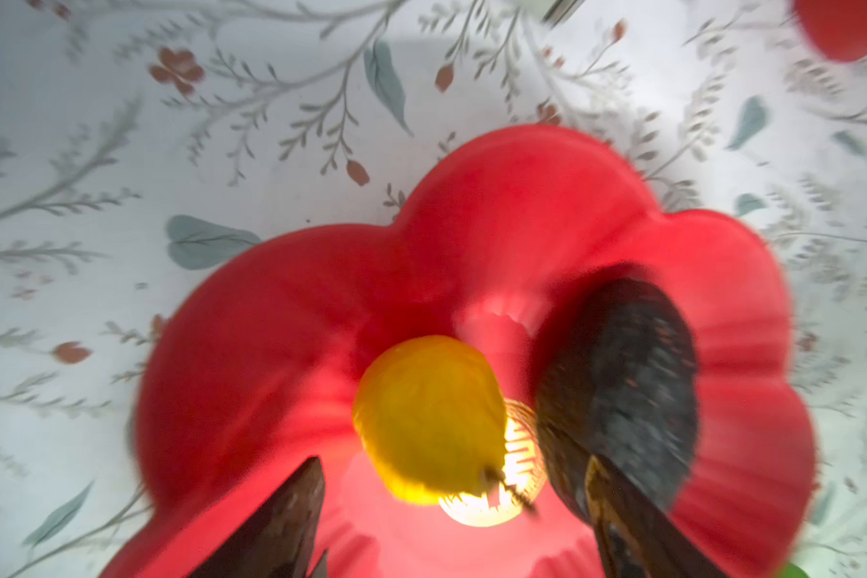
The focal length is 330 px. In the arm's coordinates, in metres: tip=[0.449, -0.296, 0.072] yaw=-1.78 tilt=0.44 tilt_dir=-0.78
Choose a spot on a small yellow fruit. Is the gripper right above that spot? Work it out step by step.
Small yellow fruit: pixel (430, 420)
Where the gripper would land: (450, 475)
Offset right in the picture ≈ -0.004 m
Offset up in the picture ≈ 0.013 m
Picture right, in the arm's axes = (cos(yaw), sin(yaw)) = (cos(-1.78), sin(-1.78)) = (-0.208, -0.978)
Picture up, in the arm's axes = (-sin(yaw), cos(yaw)) = (0.978, -0.208)
Move = offset right × picture right + offset up × picture up = -0.004 × (-0.208, -0.978) + 0.013 × (0.978, -0.208) = (0.014, 0.001) m
New position = tip + move = (0.449, -0.296) + (0.014, 0.001) = (0.463, -0.295) m
Length of the move = √(0.014² + 0.001²) = 0.014 m
Lined up (within 0.02 m)? 0.014 < 0.02, so yes
